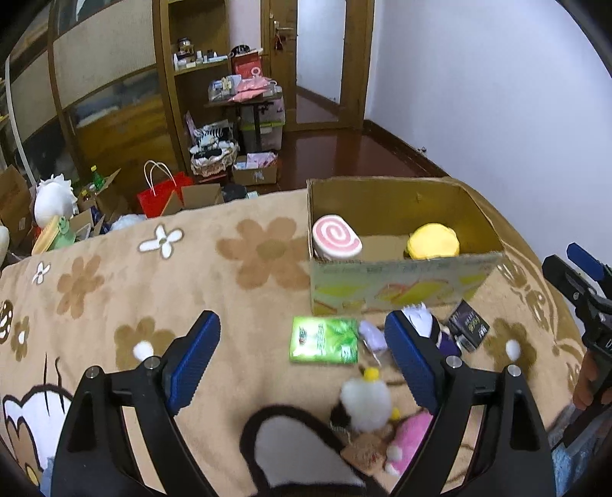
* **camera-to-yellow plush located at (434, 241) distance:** 30.0cm
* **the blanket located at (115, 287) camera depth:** 30.4cm
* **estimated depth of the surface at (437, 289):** 24.7cm
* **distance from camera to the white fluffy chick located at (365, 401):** 17.8cm
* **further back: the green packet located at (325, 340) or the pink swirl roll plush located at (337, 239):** the pink swirl roll plush
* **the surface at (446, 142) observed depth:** 119.3cm
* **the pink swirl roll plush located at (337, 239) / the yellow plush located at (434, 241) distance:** 14.5cm
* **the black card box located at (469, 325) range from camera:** 23.9cm
